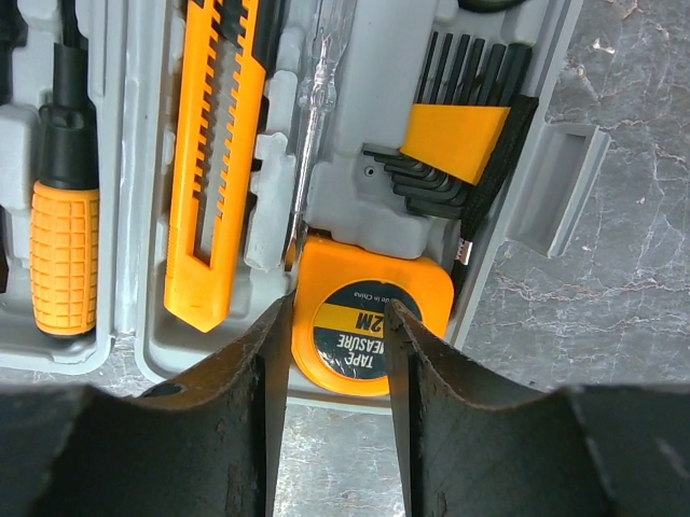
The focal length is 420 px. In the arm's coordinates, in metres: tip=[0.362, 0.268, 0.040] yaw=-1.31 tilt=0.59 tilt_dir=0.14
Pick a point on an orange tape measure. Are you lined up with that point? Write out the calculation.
Orange tape measure: pixel (372, 334)
Spot straight below the gripper: (336, 307)
Error right in the picture ≈ 0.012 m
Error up in the picture ≈ -0.012 m
Picture right, in the arm's axes = (cos(yaw), sin(yaw)) = (cos(-1.31), sin(-1.31)) = (0.258, -0.966)
Picture up, in the arm's axes = (-sin(yaw), cos(yaw)) = (0.966, 0.258)
Move = error right × picture right + error up × picture up = 0.012 × (0.258, -0.966) + (-0.012) × (0.966, 0.258) = (-0.008, -0.015) m
Target = tip + move = (0.362, 0.268) + (-0.008, -0.015) = (0.354, 0.253) m
Length of the move = √((-0.008)² + (-0.015)²) = 0.017 m
Lined up (within 0.02 m)? 0.017 < 0.02, so yes
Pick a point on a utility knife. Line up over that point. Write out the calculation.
Utility knife: pixel (211, 162)
Spot straight below the gripper: (336, 307)
Error right in the picture ≈ -0.040 m
Error up in the picture ≈ 0.051 m
Picture right, in the arm's axes = (cos(yaw), sin(yaw)) = (cos(-1.31), sin(-1.31)) = (0.258, -0.966)
Picture up, in the arm's axes = (-sin(yaw), cos(yaw)) = (0.966, 0.258)
Move = error right × picture right + error up × picture up = -0.040 × (0.258, -0.966) + 0.051 × (0.966, 0.258) = (0.039, 0.052) m
Target = tip + move = (0.362, 0.268) + (0.039, 0.052) = (0.401, 0.320) m
Length of the move = √(0.039² + 0.052²) = 0.065 m
Lined up to begin with (within 0.02 m)? 0.065 ≥ 0.02, so no
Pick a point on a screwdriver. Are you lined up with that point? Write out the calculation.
Screwdriver: pixel (63, 253)
Spot straight below the gripper: (336, 307)
Error right in the picture ≈ -0.090 m
Error up in the picture ≈ 0.022 m
Picture right, in the arm's axes = (cos(yaw), sin(yaw)) = (cos(-1.31), sin(-1.31)) = (0.258, -0.966)
Picture up, in the arm's axes = (-sin(yaw), cos(yaw)) = (0.966, 0.258)
Move = error right × picture right + error up × picture up = -0.090 × (0.258, -0.966) + 0.022 × (0.966, 0.258) = (-0.002, 0.093) m
Target = tip + move = (0.362, 0.268) + (-0.002, 0.093) = (0.360, 0.361) m
Length of the move = √((-0.002)² + 0.093²) = 0.093 m
Lined up (within 0.02 m)? 0.093 ≥ 0.02, so no
